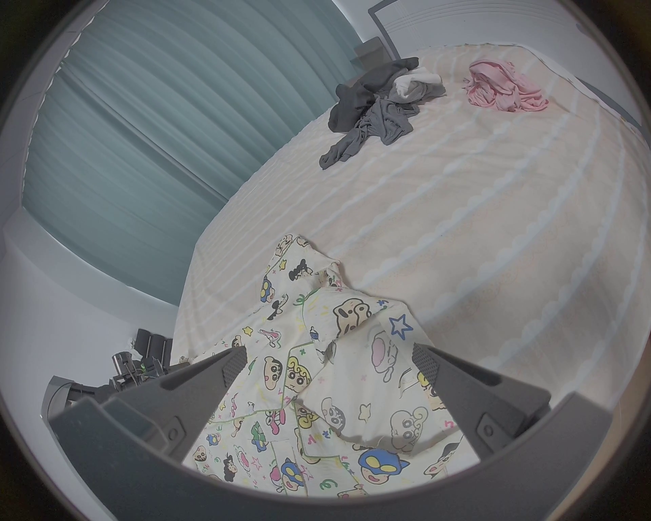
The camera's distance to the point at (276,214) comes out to 19.3 in.
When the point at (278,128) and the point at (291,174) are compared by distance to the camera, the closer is the point at (291,174).
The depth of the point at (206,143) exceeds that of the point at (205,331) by 20.9 in.
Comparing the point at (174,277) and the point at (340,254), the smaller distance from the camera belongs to the point at (340,254).
